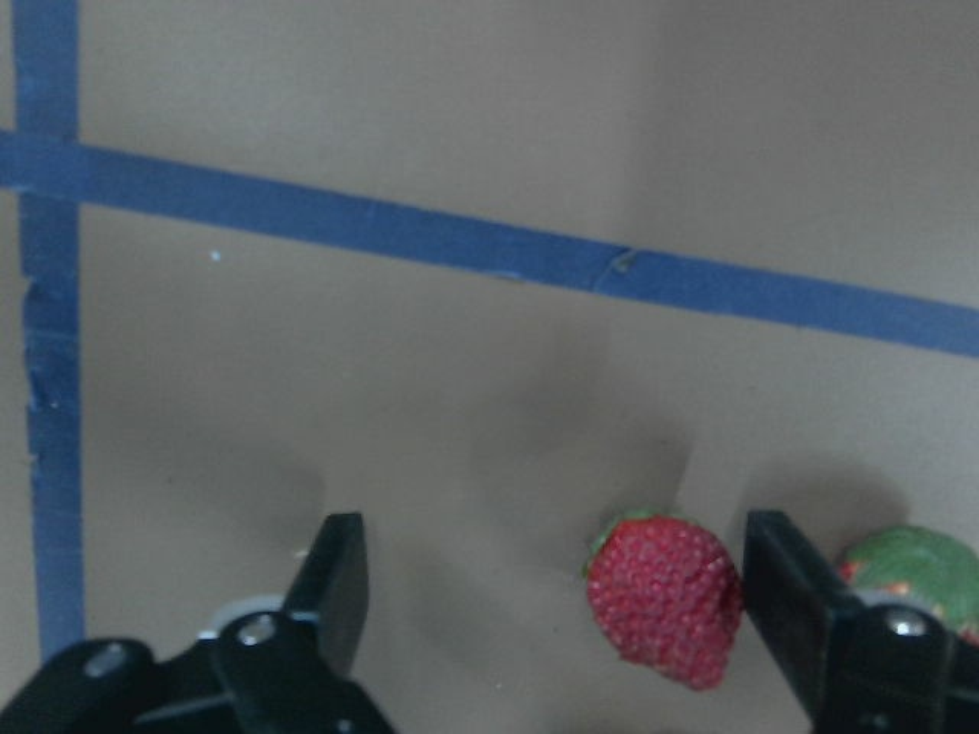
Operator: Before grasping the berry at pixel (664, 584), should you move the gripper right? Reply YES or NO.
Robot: YES
